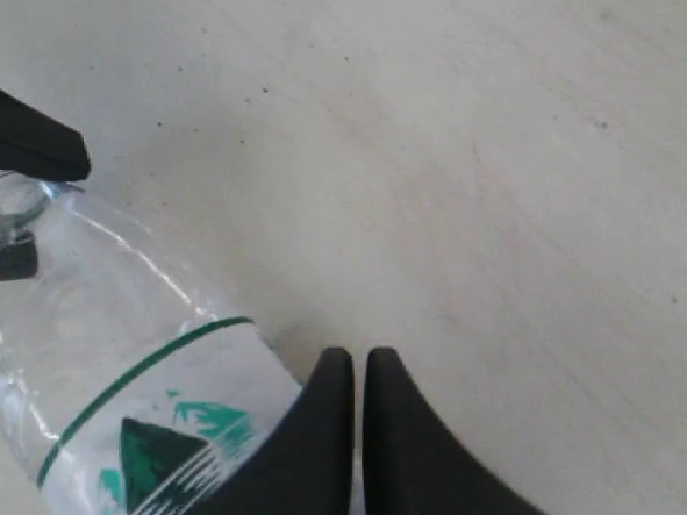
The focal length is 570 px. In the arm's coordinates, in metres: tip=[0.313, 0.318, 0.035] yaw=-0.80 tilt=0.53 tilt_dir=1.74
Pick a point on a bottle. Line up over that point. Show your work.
Bottle: pixel (150, 399)
Going straight down, the gripper lands at: (410, 353)
Gap right in the image ≈ -0.041 m
Gap up in the image ≈ -0.003 m
Image right, in the arm's axes = (cos(yaw), sin(yaw)) = (cos(-0.80), sin(-0.80)) = (0.697, -0.717)
Image up, in the arm's axes = (-sin(yaw), cos(yaw)) = (0.717, 0.697)
Move = gap right × image right + gap up × image up = -0.041 × (0.697, -0.717) + (-0.003) × (0.717, 0.697) = (-0.031, 0.027) m
New position = tip + move = (0.313, 0.318) + (-0.031, 0.027) = (0.282, 0.345) m
Length of the move = √((-0.031)² + 0.027²) = 0.041 m
Already lined up (within 0.02 m)? 0.041 ≥ 0.02, so no
